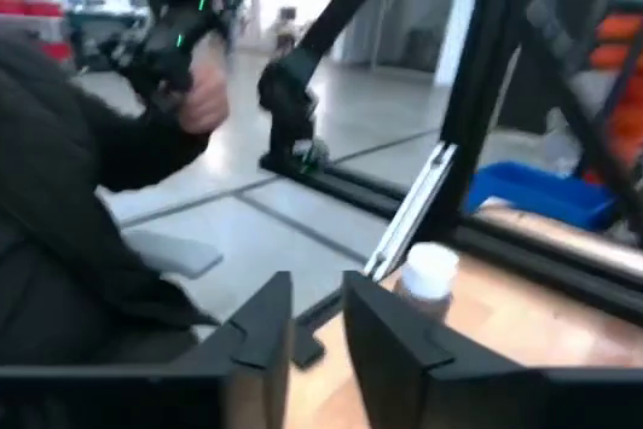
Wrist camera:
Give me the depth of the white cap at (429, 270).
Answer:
8.6 inches.
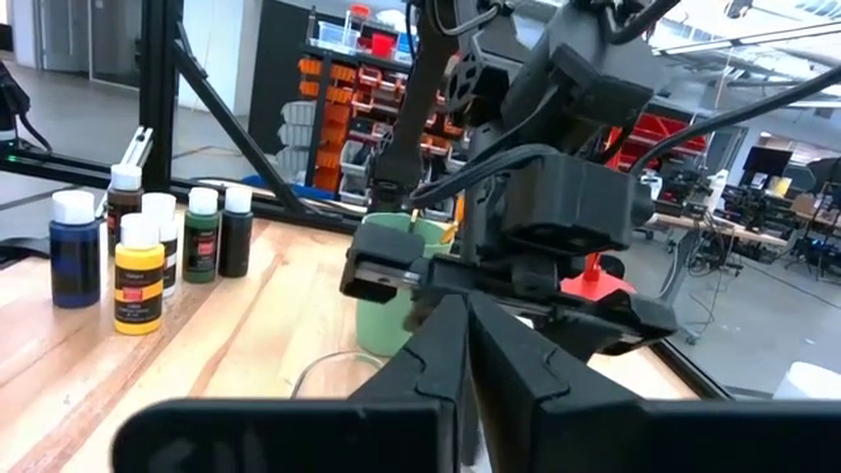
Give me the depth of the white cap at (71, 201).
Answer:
13.6 inches.
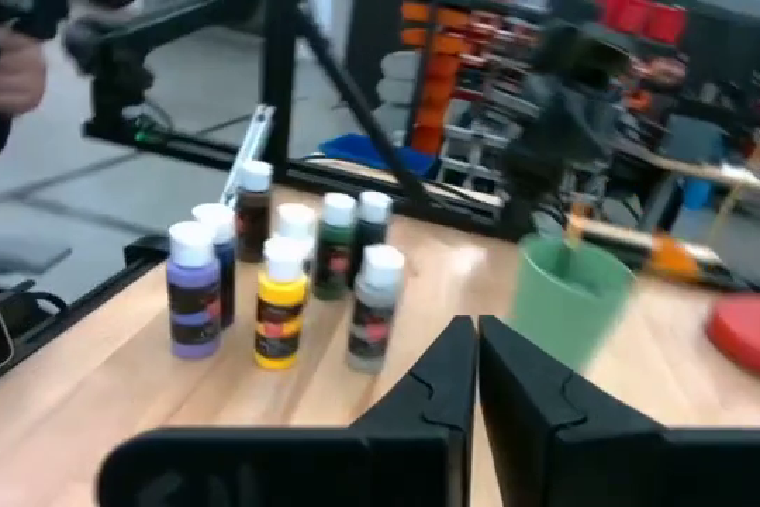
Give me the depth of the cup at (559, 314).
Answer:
12.4 inches.
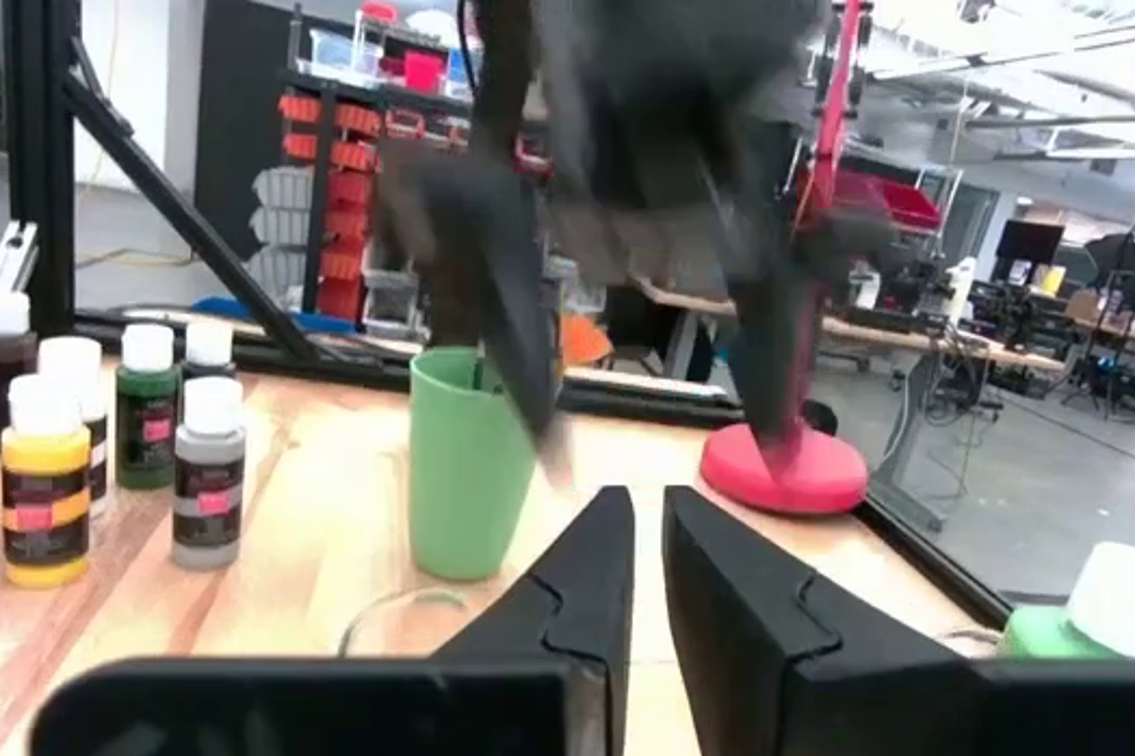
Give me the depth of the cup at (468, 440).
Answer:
14.7 inches.
